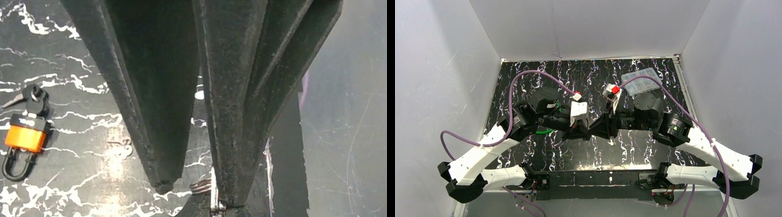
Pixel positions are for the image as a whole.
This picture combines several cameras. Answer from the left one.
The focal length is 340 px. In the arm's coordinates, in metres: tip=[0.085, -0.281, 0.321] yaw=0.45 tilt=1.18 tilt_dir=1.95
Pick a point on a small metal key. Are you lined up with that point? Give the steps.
Small metal key: pixel (216, 207)
Spot straight below the gripper: (217, 193)
Error right in the picture ≈ -0.004 m
Error up in the picture ≈ -0.010 m
Picture right, in the arm's axes = (cos(yaw), sin(yaw)) = (cos(0.45), sin(0.45)) = (0.900, 0.435)
Picture up, in the arm's axes = (-sin(yaw), cos(yaw)) = (-0.435, 0.900)
Move = error right × picture right + error up × picture up = -0.004 × (0.900, 0.435) + (-0.010) × (-0.435, 0.900) = (0.001, -0.011) m
New position = tip + move = (0.085, -0.281) + (0.001, -0.011) = (0.086, -0.292) m
Length of the move = √(0.001² + (-0.011)²) = 0.011 m
Lined up (within 0.02 m)? 0.011 < 0.02, so yes
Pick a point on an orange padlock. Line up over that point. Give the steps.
Orange padlock: pixel (27, 137)
Spot straight below the gripper: (217, 193)
Error right in the picture ≈ -0.203 m
Error up in the picture ≈ 0.119 m
Picture right, in the arm's axes = (cos(yaw), sin(yaw)) = (cos(0.45), sin(0.45)) = (0.900, 0.435)
Picture up, in the arm's axes = (-sin(yaw), cos(yaw)) = (-0.435, 0.900)
Move = error right × picture right + error up × picture up = -0.203 × (0.900, 0.435) + 0.119 × (-0.435, 0.900) = (-0.234, 0.019) m
New position = tip + move = (0.085, -0.281) + (-0.234, 0.019) = (-0.149, -0.262) m
Length of the move = √((-0.234)² + 0.019²) = 0.235 m
Already lined up (within 0.02 m)? 0.235 ≥ 0.02, so no
